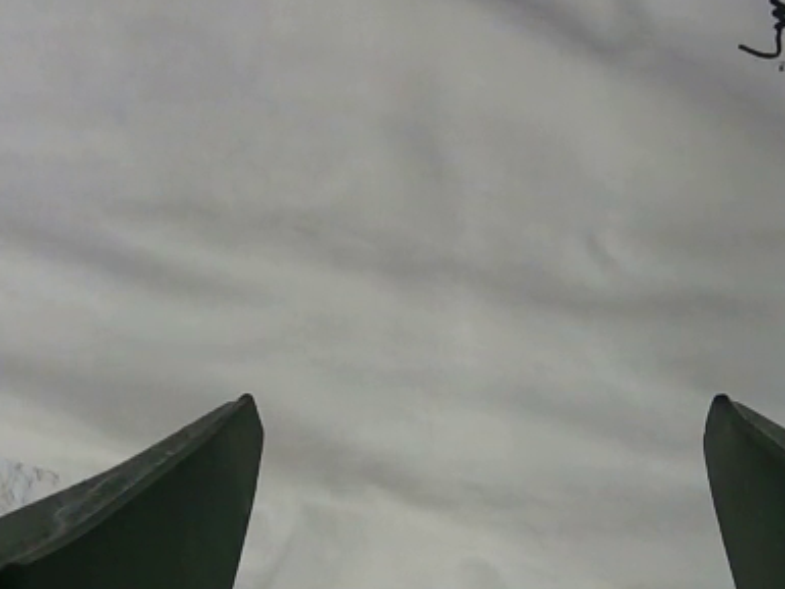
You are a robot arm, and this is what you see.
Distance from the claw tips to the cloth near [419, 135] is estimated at 0.146 m.
